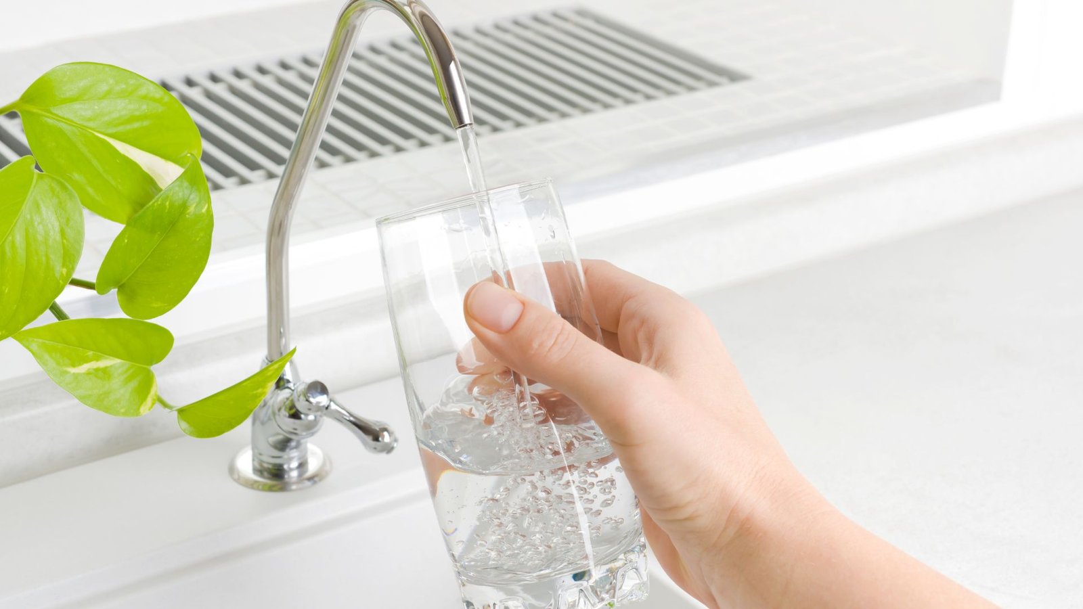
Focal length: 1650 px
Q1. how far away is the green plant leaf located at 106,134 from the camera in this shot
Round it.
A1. The estimated depth of the green plant leaf located at 106,134 from the camera is 53 cm.

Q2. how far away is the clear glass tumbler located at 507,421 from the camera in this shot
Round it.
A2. The estimated depth of the clear glass tumbler located at 507,421 from the camera is 54 cm.

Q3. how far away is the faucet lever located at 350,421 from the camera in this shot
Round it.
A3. The estimated depth of the faucet lever located at 350,421 from the camera is 66 cm.

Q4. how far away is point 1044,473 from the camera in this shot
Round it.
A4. The estimated depth of point 1044,473 from the camera is 73 cm.

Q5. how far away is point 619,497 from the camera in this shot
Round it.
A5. The estimated depth of point 619,497 from the camera is 55 cm.

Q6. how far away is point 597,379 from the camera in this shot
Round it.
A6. The estimated depth of point 597,379 from the camera is 53 cm.

